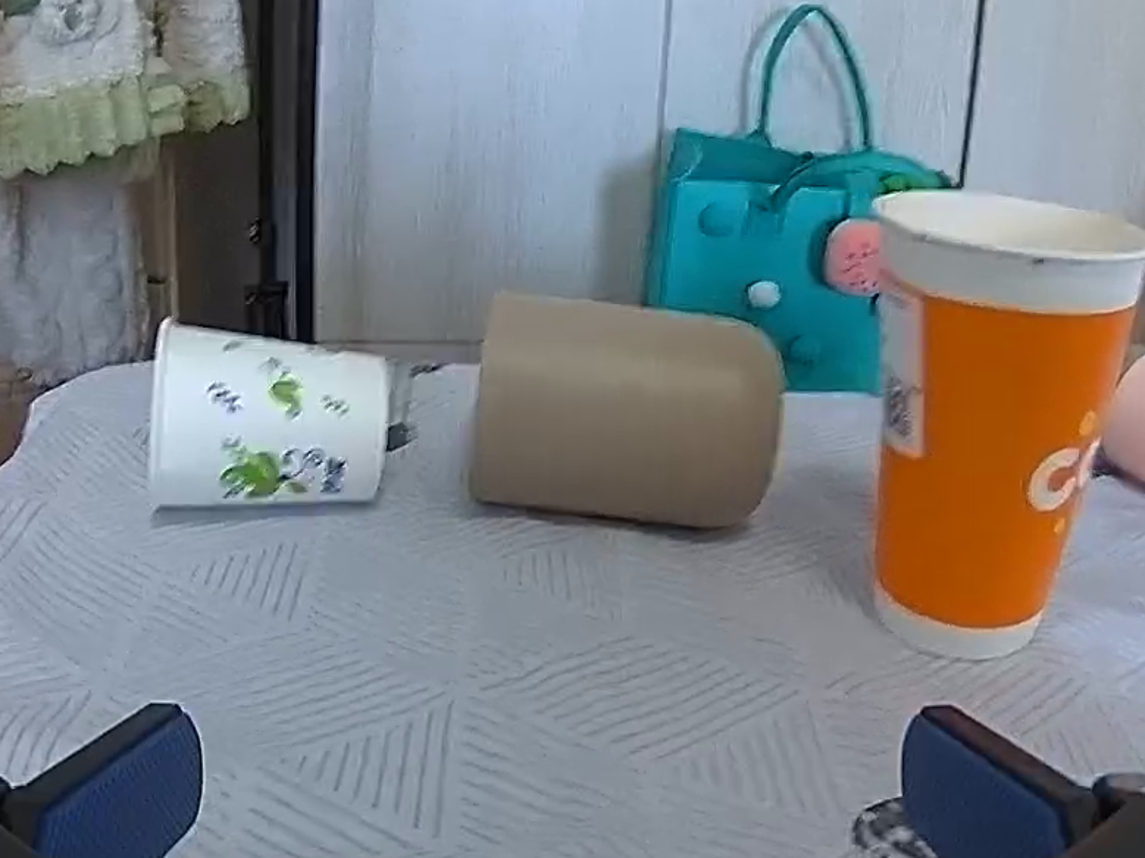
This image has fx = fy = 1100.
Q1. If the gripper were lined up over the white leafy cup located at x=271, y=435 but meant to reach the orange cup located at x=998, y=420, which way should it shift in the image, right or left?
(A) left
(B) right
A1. (B)

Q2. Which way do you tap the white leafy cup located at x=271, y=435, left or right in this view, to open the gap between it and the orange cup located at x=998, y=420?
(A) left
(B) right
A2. (A)

